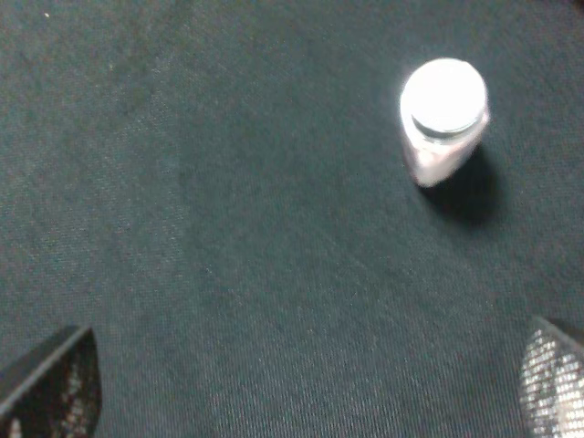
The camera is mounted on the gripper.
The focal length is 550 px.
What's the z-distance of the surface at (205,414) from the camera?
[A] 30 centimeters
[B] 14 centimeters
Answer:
A
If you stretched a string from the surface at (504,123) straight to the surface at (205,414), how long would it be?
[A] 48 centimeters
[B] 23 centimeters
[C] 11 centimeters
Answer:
B
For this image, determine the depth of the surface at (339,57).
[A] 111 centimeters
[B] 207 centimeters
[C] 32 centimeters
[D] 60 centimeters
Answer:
C
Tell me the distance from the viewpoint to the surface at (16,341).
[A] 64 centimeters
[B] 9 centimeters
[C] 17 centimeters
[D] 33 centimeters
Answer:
D
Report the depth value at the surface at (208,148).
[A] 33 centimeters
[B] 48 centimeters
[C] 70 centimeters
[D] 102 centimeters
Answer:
A
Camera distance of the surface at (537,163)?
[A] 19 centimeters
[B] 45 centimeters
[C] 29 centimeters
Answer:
C
